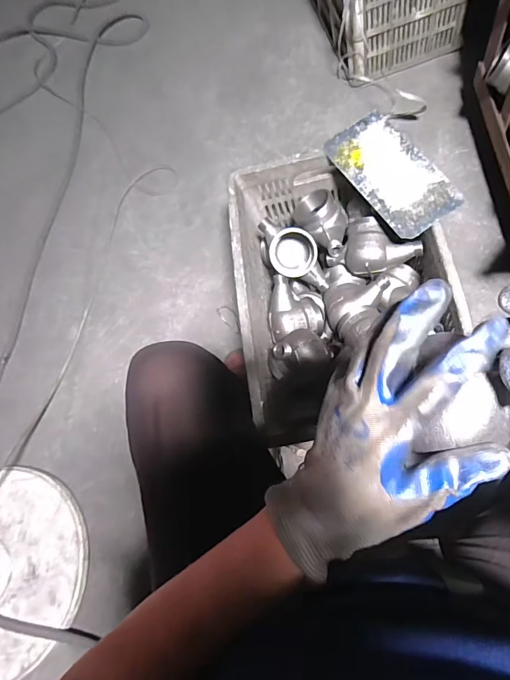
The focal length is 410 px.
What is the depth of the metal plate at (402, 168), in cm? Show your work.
Edges: (350, 125), (436, 221)
True size ≈ 21.3 cm
Size in pixels = sqrt((436 - 350)^2 + (221 - 125)^2) = 129 px
Depth = focal length * true size / size in pixels = 410 * 21.3 / 129 = 67.7 cm
